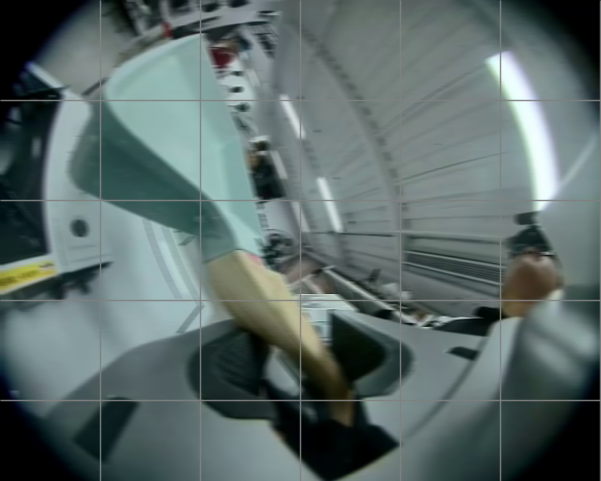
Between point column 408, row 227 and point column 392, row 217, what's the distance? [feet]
Roughly 1.0 feet
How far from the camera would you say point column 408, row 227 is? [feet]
Roughly 5.8 feet
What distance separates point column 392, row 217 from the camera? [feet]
Roughly 5.8 feet
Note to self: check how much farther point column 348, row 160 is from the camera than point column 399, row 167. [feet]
Roughly 2.7 feet
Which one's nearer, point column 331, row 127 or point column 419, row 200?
Point column 419, row 200
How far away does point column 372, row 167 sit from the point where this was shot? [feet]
Roughly 6.3 feet
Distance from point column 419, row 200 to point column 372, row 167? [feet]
Roughly 2.9 feet
